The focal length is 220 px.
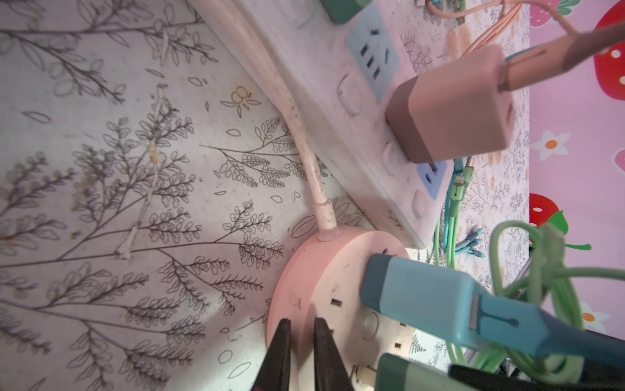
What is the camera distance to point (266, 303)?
11.5cm

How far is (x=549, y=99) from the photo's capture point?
499 millimetres

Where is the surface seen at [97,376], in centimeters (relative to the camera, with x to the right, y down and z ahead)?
(-7.3, 5.7, 7.7)

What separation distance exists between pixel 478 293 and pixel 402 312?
0.097 feet

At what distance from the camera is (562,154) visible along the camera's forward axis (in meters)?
0.497

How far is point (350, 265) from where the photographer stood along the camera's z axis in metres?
0.110

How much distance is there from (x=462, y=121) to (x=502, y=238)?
40.6cm

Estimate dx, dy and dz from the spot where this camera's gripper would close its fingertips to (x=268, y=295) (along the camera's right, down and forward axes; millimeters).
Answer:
(-18, -6, 22)

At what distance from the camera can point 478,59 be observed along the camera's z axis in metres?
0.091

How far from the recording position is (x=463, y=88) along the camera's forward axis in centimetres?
9.1

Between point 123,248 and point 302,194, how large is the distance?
8.3 cm

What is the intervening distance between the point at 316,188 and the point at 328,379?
2.93 inches

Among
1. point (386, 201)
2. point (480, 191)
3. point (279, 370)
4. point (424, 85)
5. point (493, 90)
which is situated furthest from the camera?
point (480, 191)

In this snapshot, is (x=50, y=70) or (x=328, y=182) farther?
(x=328, y=182)

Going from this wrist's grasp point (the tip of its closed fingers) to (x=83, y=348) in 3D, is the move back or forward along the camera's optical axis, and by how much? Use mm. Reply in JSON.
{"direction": "back", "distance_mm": 19}

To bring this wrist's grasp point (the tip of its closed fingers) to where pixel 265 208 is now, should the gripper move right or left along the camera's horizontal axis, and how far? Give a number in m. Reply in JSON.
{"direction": "left", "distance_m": 0.019}

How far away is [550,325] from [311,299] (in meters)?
0.079

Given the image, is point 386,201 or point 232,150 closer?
point 232,150

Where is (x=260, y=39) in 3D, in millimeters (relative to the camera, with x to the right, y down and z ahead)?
(-16, -57, 81)

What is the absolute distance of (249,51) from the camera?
79mm

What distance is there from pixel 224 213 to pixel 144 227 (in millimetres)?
30

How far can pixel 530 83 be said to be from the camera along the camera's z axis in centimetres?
8.4

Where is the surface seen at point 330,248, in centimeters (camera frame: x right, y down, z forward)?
(1.4, 2.0, 11.0)

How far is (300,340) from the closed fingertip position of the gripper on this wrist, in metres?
0.003

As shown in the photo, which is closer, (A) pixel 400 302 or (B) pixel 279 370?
(B) pixel 279 370

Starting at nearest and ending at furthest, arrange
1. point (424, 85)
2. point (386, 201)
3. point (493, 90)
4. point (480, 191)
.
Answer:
point (493, 90)
point (424, 85)
point (386, 201)
point (480, 191)

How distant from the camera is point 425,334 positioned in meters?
0.224
